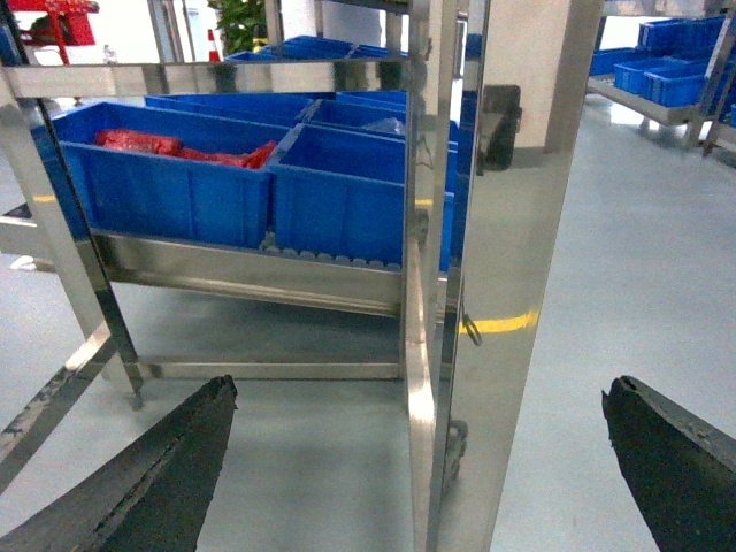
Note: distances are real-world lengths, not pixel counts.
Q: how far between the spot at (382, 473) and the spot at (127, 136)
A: 0.936 m
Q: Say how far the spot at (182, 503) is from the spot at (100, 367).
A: 0.858 m
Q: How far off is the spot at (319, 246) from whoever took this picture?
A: 0.934 m
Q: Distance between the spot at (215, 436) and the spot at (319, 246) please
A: 0.853 m
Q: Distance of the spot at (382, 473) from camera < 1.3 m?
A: yes
